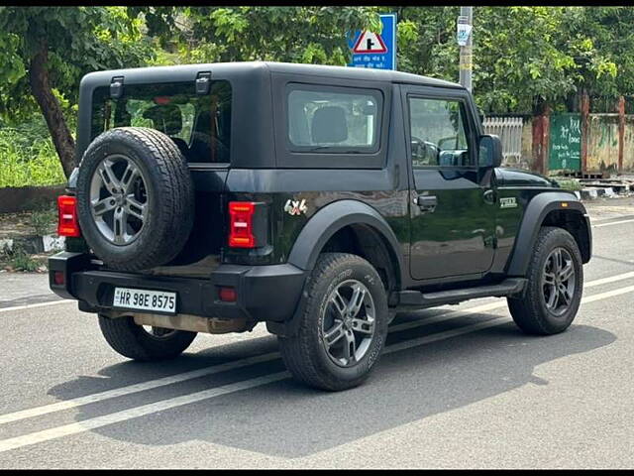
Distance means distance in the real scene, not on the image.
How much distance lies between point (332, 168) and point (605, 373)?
85.1 inches

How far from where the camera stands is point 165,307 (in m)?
6.27

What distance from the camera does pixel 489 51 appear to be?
23.9 meters

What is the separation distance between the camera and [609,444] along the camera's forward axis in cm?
526

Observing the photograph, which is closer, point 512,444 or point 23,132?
point 512,444

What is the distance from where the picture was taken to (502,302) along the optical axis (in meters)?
9.59

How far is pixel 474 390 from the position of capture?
6.40m

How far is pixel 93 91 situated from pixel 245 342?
2.11m

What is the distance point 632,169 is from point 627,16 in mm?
4622

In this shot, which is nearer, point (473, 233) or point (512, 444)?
point (512, 444)

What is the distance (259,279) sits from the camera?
5938 mm

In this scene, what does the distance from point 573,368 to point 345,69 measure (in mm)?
2403

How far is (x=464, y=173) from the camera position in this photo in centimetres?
749

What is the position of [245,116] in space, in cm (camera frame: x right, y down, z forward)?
(-41, -68, 612)

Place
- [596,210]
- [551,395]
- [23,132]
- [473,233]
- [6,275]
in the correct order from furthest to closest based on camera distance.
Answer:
[23,132]
[596,210]
[6,275]
[473,233]
[551,395]

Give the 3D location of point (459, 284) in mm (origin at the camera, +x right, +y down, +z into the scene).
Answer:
(996, 323, 7605)

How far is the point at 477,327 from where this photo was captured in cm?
849

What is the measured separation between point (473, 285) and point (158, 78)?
269 cm

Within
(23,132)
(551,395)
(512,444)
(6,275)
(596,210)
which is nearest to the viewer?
(512,444)

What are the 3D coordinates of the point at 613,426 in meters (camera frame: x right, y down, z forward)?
(1.52, 0.97, 5.58)

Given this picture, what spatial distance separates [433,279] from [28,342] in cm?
295

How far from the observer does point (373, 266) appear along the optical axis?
6895 millimetres

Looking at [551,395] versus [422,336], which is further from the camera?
[422,336]
